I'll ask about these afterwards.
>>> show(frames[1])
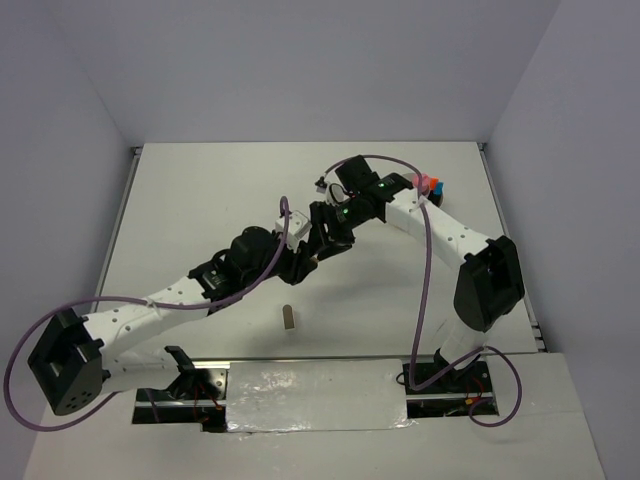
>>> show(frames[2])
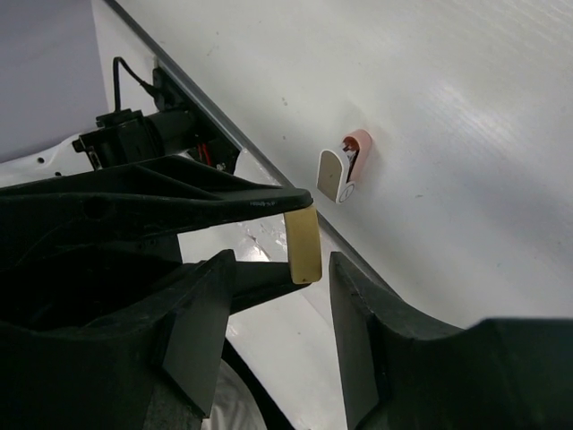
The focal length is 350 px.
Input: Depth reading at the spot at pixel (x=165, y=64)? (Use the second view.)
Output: About 49.5cm
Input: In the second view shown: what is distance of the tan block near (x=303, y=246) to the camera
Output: About 14.6cm
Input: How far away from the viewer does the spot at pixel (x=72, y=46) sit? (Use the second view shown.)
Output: About 60.7cm
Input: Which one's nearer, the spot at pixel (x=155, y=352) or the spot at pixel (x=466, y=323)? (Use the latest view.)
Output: The spot at pixel (x=155, y=352)
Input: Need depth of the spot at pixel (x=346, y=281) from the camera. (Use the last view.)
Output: About 10.4cm
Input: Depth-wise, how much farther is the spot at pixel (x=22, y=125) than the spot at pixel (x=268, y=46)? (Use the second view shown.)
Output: About 31.2cm
